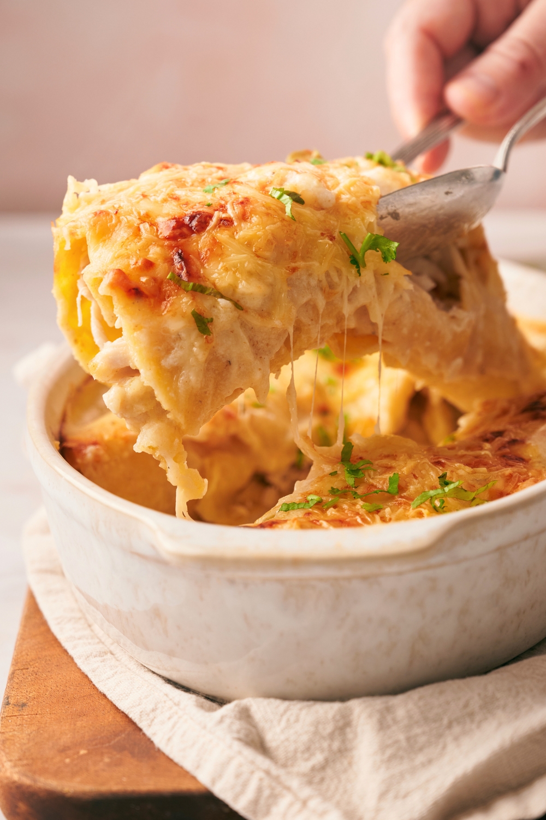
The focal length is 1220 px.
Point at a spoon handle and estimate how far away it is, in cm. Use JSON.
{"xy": [427, 137], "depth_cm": 53.5}
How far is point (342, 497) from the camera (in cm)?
38.2
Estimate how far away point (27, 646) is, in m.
0.401
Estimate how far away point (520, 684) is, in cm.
35.8
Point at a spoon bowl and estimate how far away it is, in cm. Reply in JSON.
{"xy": [438, 209], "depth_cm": 41.5}
